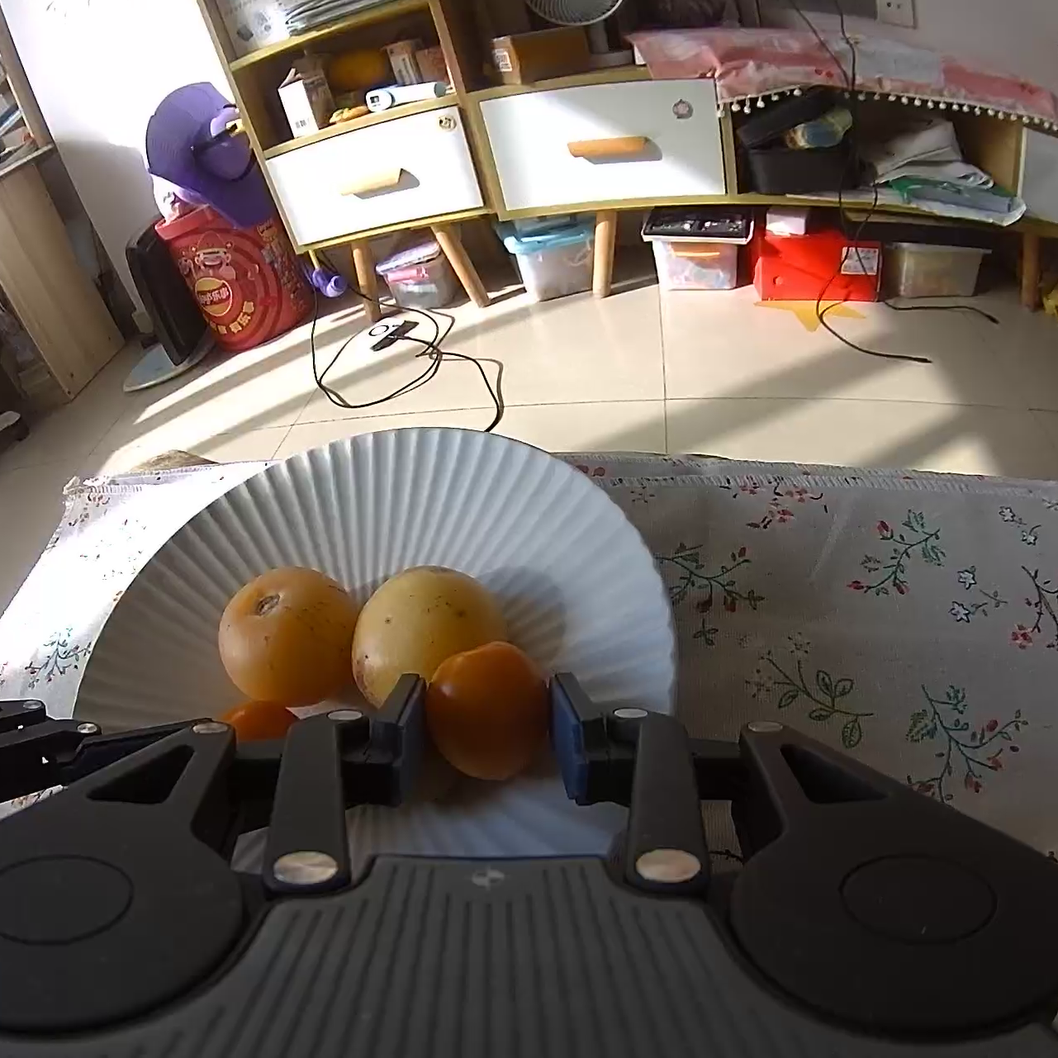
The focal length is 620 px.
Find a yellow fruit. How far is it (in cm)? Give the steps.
Location: (429, 612)
Edges: (353, 662), (484, 588)
Apparent span = √((484 - 353)² + (662 - 588)²) = 150 px
Real span ≈ 4.5 cm
Distance = focal length × real span / apparent span = 620 × 4.5 / 150 = 18.6 cm
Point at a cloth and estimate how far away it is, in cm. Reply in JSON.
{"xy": [951, 631], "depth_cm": 17.0}
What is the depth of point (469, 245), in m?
1.027
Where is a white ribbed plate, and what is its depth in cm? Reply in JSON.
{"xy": [368, 508], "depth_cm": 24.1}
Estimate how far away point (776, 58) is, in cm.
60.0
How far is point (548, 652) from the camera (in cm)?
18.5
